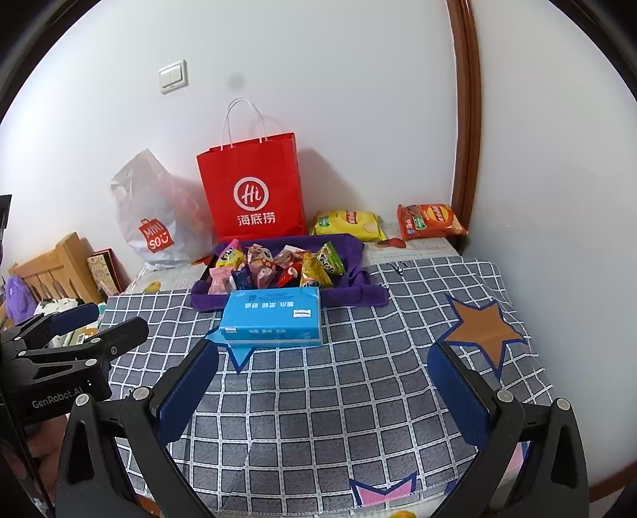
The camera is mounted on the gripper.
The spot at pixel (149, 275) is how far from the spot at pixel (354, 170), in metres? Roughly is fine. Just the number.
0.65
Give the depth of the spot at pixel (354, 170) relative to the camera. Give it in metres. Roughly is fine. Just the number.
0.63
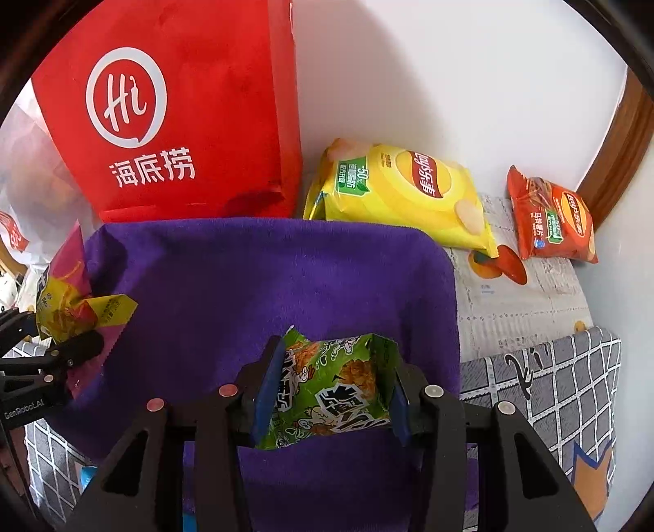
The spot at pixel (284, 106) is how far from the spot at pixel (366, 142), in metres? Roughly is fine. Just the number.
0.12
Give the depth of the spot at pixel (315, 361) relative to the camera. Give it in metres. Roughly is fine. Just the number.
0.10
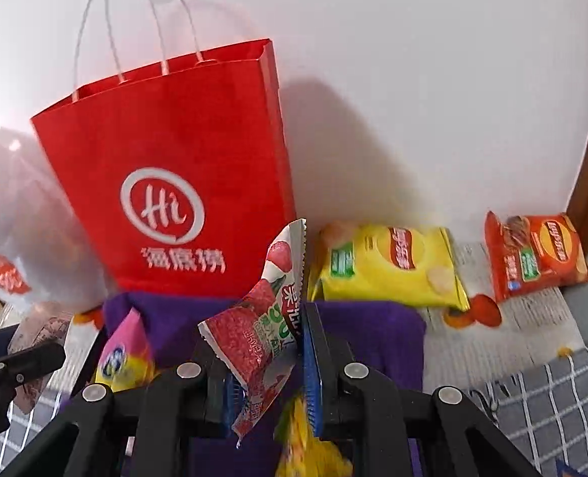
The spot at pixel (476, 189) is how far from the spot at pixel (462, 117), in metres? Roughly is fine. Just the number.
0.11
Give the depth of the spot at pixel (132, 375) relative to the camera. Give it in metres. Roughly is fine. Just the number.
0.23
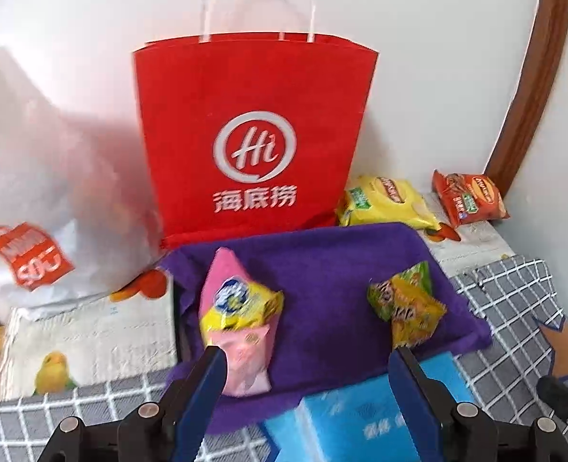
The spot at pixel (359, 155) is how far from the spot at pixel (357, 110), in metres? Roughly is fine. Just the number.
0.20
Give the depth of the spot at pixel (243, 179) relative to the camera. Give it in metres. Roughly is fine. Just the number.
0.32
